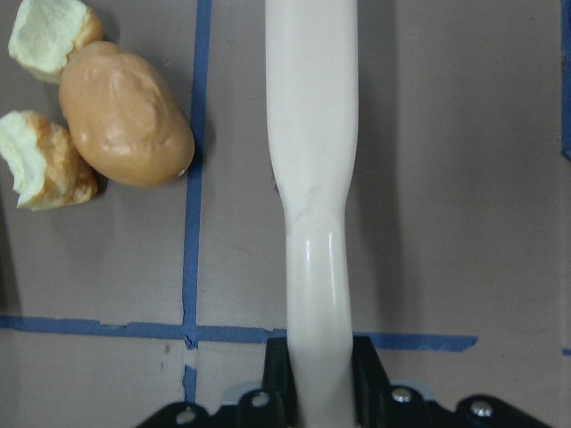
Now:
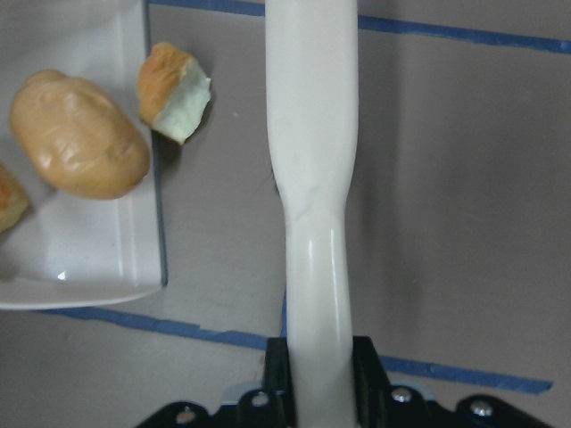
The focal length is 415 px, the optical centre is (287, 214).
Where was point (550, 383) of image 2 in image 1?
[474, 339]
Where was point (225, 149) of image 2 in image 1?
hidden
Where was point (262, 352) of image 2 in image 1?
[165, 341]
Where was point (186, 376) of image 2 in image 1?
[91, 375]
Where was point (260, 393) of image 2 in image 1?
on the gripper
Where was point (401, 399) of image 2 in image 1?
on the gripper
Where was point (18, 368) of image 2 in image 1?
out of view
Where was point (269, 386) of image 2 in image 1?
on the gripper
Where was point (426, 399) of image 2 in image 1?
on the gripper
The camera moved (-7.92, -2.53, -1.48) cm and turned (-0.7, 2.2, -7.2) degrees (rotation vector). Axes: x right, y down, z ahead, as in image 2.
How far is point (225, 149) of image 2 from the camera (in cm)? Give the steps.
Match in image 1: hidden, so can't triangulate
Depth: about 28.0 cm
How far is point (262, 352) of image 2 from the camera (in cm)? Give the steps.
Match in image 1: (165, 341)
Lens distortion: small
With the camera's turn undone = (165, 341) rotated by (0.7, -2.2, 7.2) degrees = (133, 320)
Parallax in x = 133 - 262 = -129 px
Pixels from centre = 133 - 287 = -154 px
Depth = (focal length * move right - pixels from centre * move ahead) / parallax = (415 * (-7.92) - (-154) * (-1.48)) / (-129) = (-3286.8 - 227.92) / (-129) = -3514.72 / (-129) = 27.2 cm
